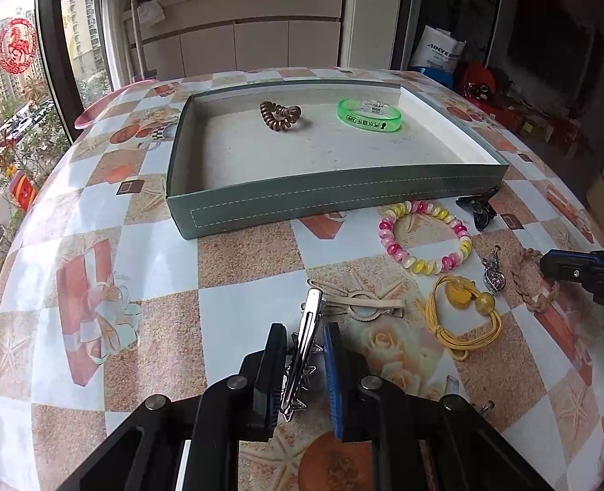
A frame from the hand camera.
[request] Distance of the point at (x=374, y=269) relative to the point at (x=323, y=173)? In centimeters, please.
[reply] About 6.5 cm.
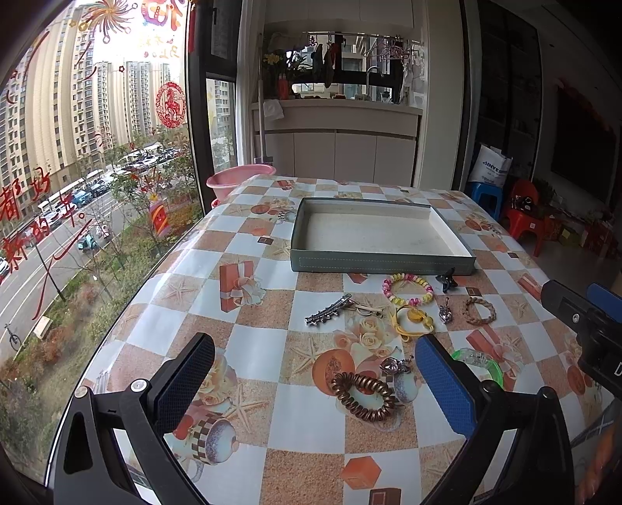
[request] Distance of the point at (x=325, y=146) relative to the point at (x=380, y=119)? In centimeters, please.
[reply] About 43.7 cm.
